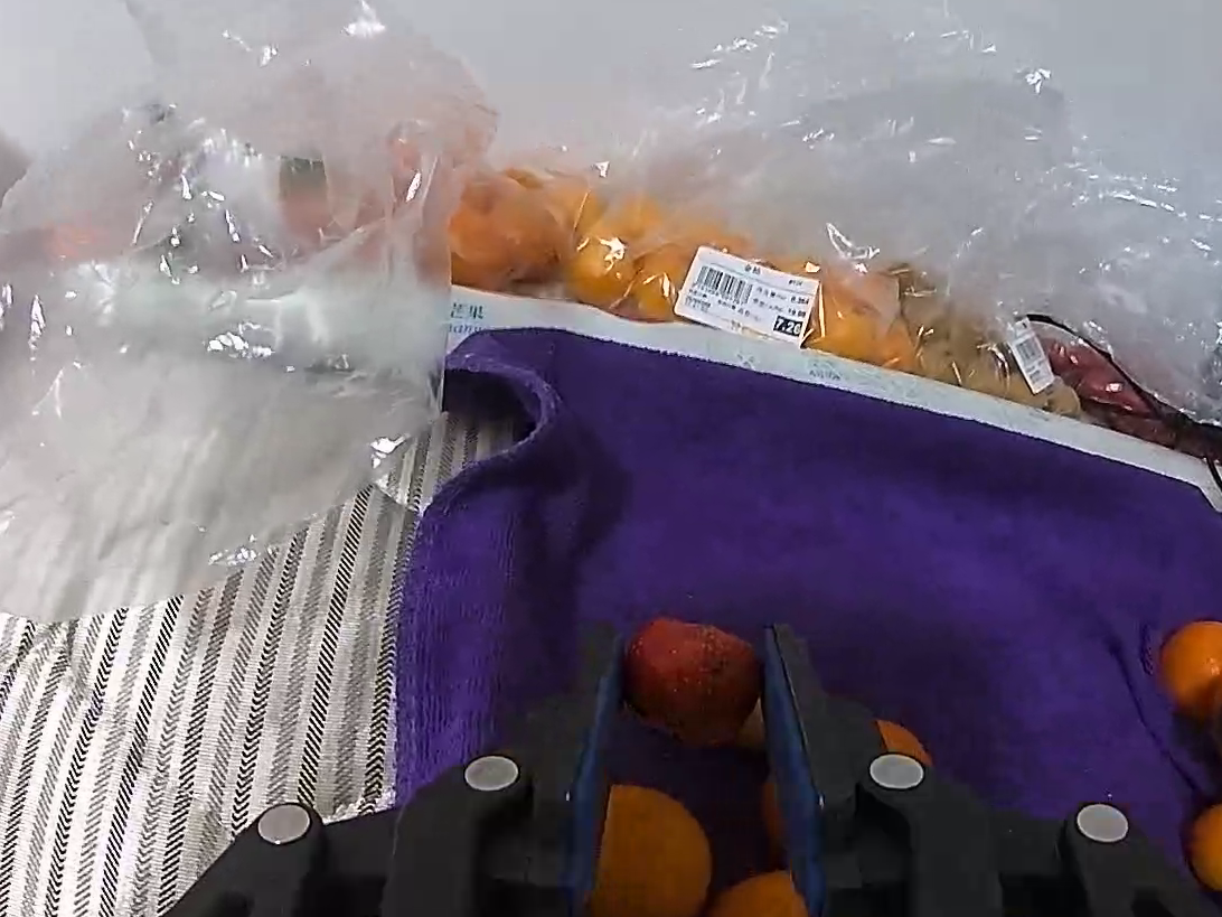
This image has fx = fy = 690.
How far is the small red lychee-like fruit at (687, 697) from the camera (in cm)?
11.8
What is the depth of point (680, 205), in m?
0.310
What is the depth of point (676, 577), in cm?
19.9
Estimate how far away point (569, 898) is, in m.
0.065
